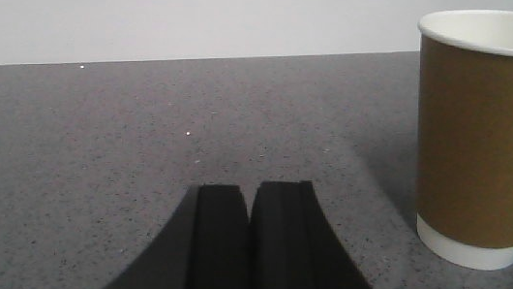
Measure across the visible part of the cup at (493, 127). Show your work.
Real size ≈ 14.8 cm
Edge pixels: (492, 269), (494, 11)
Size in the image = √((494 − 492)² + (269 − 11)²) = 258 px
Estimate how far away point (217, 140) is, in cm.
41.5
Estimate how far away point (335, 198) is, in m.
0.330
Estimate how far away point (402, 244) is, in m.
0.286
